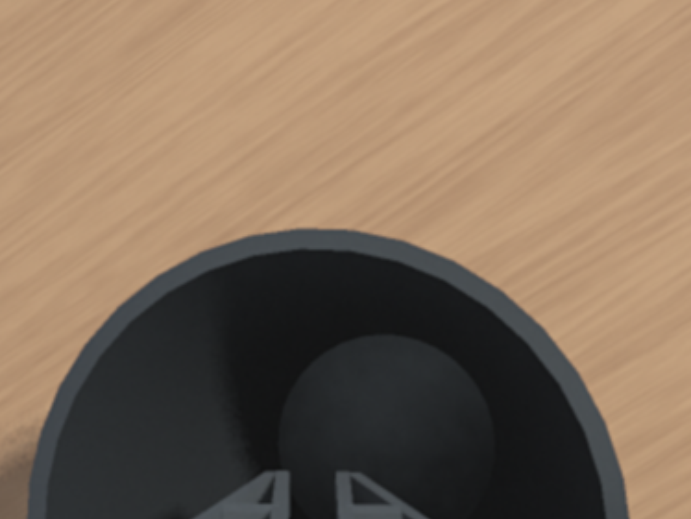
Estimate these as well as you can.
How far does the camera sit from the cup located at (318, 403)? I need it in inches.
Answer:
8.9in
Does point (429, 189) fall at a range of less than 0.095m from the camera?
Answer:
No
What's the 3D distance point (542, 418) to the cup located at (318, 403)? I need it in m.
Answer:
0.089m
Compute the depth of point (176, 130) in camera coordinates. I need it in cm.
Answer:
24.3cm
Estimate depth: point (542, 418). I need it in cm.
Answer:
14.9cm
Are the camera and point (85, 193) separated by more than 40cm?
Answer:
No
